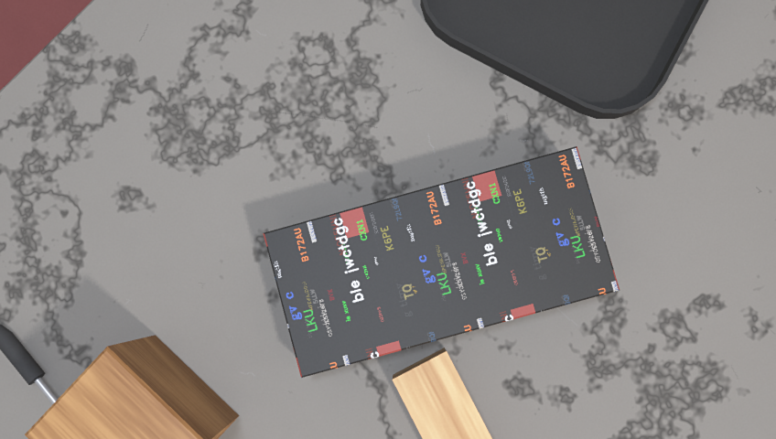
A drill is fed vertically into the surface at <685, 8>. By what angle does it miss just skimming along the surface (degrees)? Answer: around 90°
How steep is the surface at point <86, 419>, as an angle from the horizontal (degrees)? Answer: around 0°
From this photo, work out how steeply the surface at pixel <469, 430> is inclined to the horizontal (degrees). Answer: around 0°
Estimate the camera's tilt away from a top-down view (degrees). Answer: around 4°
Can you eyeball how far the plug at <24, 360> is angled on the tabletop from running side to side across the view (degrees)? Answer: around 49°
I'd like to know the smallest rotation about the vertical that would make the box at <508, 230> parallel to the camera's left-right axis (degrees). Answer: around 15°
